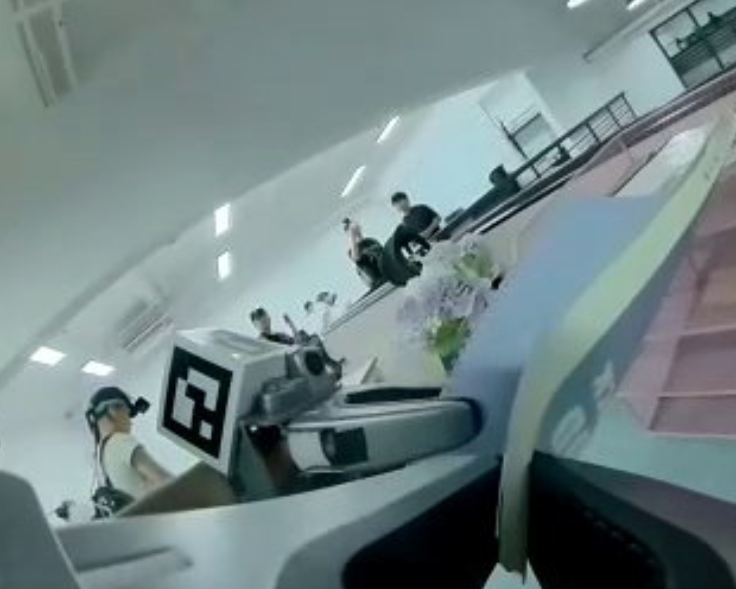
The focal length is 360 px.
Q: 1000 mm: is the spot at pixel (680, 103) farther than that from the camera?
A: no
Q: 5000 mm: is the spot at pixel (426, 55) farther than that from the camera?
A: no
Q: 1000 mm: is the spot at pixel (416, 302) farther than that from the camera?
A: no
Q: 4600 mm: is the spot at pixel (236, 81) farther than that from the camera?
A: no
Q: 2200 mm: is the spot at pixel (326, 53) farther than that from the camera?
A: yes
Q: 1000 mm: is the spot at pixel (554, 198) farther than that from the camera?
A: no
